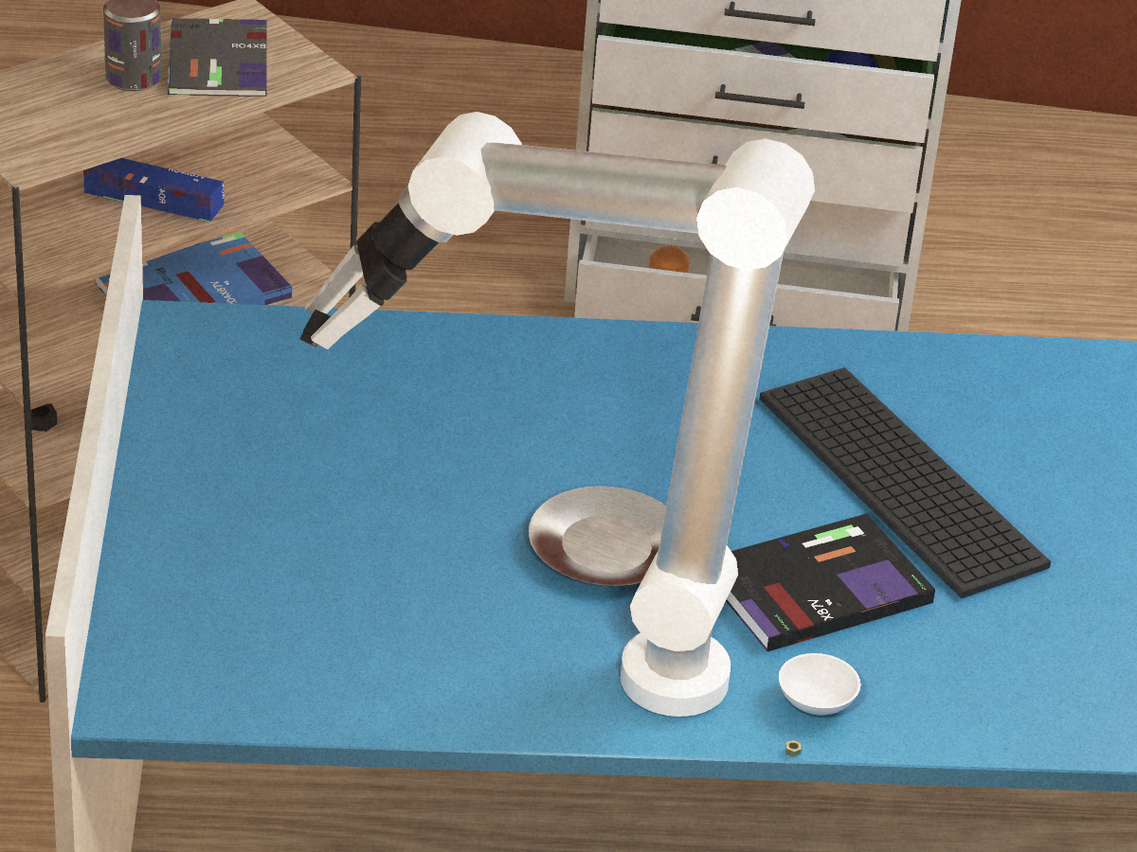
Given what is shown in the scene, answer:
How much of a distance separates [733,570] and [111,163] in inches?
48.50

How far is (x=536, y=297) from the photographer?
518.8 cm

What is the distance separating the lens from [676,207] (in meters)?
2.99

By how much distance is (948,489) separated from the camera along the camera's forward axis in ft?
12.01

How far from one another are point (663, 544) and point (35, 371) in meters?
1.17

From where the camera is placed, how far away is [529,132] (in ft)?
18.46

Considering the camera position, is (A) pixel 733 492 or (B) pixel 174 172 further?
(B) pixel 174 172

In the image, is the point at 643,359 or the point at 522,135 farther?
the point at 522,135

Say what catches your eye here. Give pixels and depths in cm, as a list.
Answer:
- keyboard [905,483]: 366.6 cm
- bowl [819,683]: 337.9 cm

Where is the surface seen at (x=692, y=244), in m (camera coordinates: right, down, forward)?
(0.208, -0.306, 5.085)

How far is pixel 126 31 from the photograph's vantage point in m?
3.93

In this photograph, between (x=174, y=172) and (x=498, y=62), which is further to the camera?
(x=498, y=62)

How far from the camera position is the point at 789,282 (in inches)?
206.24

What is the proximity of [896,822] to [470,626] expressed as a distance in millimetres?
1018

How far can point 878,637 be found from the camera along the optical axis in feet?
11.34

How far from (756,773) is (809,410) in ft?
2.09

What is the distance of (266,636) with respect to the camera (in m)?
3.39

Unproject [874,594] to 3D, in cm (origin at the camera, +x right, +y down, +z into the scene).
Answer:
(35.3, 19.5, 348.5)
